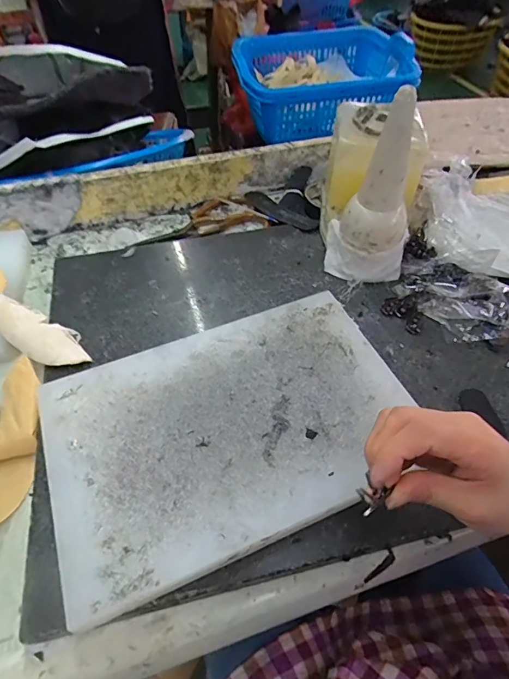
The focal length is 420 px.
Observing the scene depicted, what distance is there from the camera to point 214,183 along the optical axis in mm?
618

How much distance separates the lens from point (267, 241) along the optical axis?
0.539m

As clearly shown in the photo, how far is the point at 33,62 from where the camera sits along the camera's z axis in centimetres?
83.3

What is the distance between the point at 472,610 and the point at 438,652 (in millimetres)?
83

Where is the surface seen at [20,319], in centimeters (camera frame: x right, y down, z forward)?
(-24.2, -2.1, 43.3)

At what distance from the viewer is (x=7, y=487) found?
1.163 feet

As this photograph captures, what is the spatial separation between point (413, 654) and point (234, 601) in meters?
0.240

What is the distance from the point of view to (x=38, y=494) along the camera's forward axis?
0.332 metres

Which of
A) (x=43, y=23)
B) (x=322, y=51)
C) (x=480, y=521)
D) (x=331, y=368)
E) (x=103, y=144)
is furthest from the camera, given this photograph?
(x=322, y=51)

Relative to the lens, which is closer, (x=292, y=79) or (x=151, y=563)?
(x=151, y=563)

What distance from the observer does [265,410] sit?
0.354 meters

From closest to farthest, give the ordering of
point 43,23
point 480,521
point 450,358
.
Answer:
point 480,521
point 450,358
point 43,23

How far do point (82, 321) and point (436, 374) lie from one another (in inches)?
14.68

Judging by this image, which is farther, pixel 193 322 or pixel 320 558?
pixel 193 322

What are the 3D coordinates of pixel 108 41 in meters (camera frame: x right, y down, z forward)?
(-0.427, -0.870, 1.219)

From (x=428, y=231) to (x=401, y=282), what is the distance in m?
0.067

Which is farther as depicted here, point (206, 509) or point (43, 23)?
point (43, 23)

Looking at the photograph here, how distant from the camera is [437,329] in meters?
0.444

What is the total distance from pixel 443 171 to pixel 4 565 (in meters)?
0.596

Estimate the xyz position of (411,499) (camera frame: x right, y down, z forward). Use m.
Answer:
(0.091, 0.093, 0.242)

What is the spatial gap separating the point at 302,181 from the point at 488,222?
0.282 metres

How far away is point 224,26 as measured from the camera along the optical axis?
1.420m

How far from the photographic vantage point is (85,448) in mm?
334
